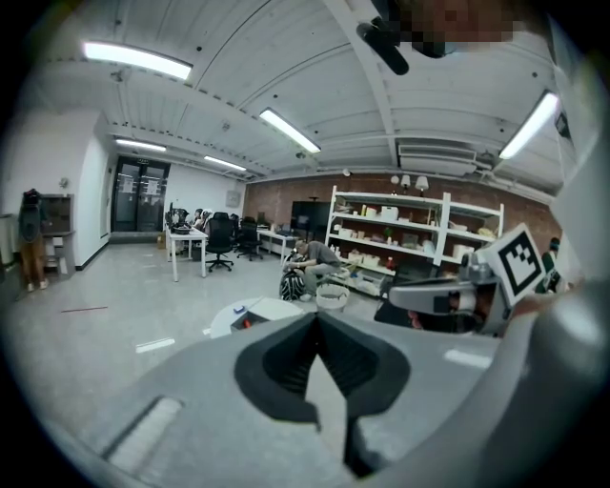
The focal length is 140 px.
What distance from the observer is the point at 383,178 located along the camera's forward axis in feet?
8.828

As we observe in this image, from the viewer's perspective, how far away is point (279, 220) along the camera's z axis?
4.284 m

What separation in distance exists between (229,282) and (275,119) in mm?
2561

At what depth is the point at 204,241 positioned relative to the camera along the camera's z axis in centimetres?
208.1

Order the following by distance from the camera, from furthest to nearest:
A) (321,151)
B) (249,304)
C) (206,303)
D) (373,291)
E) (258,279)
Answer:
(321,151) > (258,279) > (373,291) > (206,303) > (249,304)

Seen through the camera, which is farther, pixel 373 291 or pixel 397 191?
pixel 397 191

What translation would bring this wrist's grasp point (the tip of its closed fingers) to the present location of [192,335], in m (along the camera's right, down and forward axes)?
(-1.148, 0.845, 0.907)

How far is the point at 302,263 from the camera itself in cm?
204.4

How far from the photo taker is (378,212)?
2.656 metres

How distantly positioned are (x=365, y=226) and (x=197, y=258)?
3736 mm

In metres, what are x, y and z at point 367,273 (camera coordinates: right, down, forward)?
(0.999, 0.534, 2.377)

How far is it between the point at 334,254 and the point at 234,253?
302.3 cm

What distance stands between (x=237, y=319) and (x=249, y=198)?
547.1cm

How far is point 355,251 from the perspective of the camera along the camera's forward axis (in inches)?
105.06

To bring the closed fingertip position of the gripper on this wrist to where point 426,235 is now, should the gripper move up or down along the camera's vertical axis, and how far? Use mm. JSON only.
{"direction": "up", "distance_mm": 174}

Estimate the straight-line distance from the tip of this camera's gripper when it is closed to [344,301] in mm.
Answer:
1627

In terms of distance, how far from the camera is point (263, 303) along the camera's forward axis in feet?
2.347

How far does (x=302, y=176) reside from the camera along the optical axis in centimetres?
370.3

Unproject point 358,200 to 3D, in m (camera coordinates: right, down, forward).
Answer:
(1.012, -0.868, 2.835)

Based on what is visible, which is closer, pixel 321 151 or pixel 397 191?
pixel 397 191

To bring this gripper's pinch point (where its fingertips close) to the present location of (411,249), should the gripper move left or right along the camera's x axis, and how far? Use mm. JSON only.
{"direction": "right", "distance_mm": 1597}

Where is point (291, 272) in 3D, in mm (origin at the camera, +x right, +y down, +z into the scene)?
(-284, 452, 2148)

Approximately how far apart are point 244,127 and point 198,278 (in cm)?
287.5

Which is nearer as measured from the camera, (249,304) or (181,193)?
(249,304)

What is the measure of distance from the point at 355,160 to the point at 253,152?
2.574 m

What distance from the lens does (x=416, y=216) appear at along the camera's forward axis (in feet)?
7.621

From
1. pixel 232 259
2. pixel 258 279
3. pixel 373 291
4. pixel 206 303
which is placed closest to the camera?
pixel 206 303
